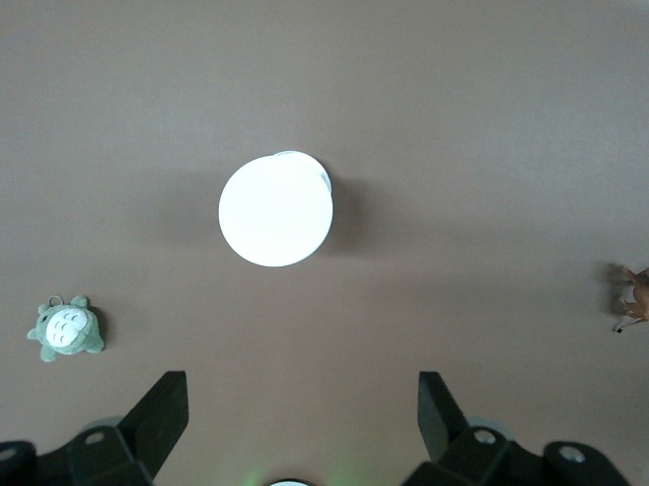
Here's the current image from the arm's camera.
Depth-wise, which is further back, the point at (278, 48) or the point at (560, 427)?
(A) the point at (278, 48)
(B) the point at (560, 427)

B

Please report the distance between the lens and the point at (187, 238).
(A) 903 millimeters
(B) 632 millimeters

B

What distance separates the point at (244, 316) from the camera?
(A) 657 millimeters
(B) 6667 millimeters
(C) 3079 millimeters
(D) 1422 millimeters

A

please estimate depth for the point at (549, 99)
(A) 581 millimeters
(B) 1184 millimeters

A

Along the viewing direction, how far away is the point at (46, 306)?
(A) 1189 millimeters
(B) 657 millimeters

B

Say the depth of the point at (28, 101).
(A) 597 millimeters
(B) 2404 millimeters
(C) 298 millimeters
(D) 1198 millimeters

A

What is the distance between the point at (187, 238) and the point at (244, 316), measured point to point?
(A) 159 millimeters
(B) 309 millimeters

A

